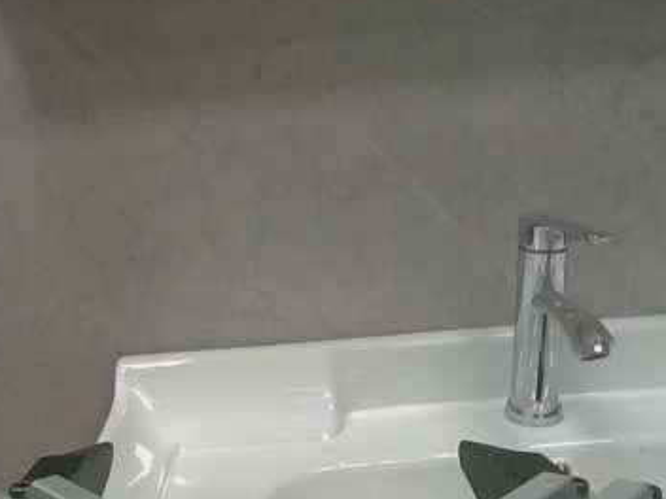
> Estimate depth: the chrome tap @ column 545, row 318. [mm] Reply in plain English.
Relative to the camera, the chrome tap @ column 545, row 318 sits at a depth of 676 millimeters.
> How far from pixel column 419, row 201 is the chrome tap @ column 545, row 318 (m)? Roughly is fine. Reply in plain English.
The actual distance between the chrome tap @ column 545, row 318 and pixel column 419, row 201 is close to 0.16 meters.
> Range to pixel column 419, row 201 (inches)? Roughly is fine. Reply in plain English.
The camera sees pixel column 419, row 201 at a depth of 29 inches.
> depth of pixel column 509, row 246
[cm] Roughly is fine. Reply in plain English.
Pixel column 509, row 246 lies at roughly 75 centimeters from the camera.
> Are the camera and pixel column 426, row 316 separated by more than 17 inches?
yes
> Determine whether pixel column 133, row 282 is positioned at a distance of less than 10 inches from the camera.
no
